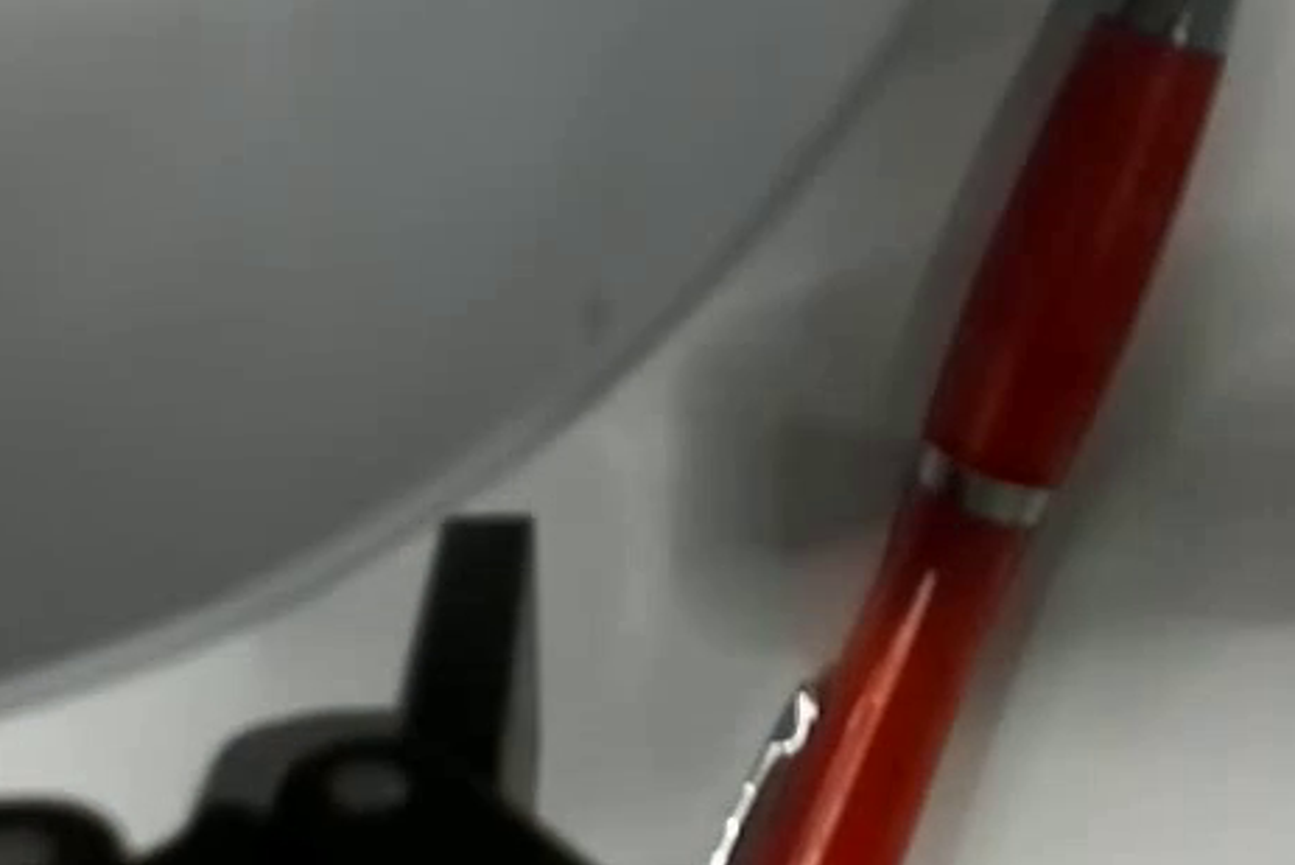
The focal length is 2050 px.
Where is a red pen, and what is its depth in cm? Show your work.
Position in the image: (1064, 281)
Edges: (939, 374), (1085, 437)
Size in pixels = sqrt((1085 - 939)^2 + (437 - 374)^2) = 159 px
Actual size ≈ 1.3 cm
Distance from the camera = focal length * actual size / size in pixels = 2050 * 1.3 / 159 = 16.8 cm
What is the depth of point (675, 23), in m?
0.124
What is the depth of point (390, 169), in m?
0.139
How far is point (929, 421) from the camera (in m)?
0.175
